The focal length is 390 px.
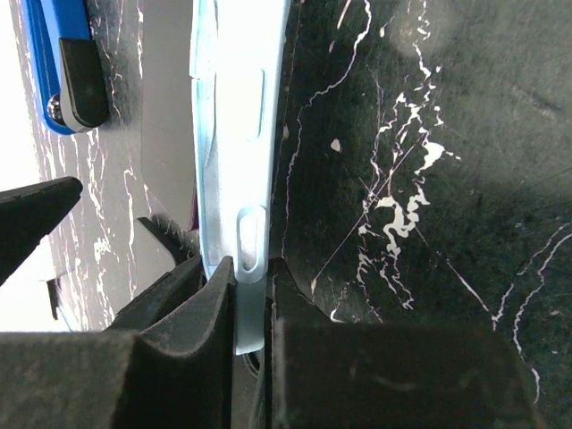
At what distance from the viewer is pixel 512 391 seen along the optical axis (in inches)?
1.20

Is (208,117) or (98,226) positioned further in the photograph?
(98,226)

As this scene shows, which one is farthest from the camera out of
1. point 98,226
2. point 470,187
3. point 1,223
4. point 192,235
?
point 98,226

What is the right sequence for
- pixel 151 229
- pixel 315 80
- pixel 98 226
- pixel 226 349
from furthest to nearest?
1. pixel 98 226
2. pixel 151 229
3. pixel 315 80
4. pixel 226 349

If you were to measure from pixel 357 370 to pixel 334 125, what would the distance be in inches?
4.65

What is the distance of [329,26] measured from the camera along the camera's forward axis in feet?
0.434

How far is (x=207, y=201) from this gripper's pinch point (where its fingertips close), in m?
0.042

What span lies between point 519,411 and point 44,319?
83.4 centimetres

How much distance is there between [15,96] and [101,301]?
32.0cm

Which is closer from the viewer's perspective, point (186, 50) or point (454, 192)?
point (454, 192)

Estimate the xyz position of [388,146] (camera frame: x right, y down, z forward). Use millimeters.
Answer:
(33, -22, 126)

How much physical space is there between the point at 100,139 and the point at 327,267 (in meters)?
0.259

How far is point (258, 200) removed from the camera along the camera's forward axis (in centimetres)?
10.9

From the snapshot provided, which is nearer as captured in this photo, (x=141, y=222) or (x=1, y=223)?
(x=1, y=223)

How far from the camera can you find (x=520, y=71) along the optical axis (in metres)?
0.095

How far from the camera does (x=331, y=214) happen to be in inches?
5.93

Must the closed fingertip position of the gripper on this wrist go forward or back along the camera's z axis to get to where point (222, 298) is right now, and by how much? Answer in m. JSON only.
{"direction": "back", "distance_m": 0.052}

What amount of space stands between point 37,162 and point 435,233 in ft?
1.939

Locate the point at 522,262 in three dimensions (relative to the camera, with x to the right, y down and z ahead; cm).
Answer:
(6.3, 1.3, 10.4)

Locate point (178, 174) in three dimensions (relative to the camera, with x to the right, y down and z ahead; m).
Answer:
(-0.065, -0.024, 0.234)

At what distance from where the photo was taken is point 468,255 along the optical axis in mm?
114

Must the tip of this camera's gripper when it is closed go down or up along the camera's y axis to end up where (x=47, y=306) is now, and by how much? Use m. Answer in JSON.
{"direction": "down", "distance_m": 0.149}

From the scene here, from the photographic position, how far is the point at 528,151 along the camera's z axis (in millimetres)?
97

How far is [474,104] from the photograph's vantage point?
0.104 m

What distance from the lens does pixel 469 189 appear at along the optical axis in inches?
4.33

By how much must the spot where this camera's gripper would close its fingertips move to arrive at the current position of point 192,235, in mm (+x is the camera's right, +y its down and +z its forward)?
(-46, -6, 89)
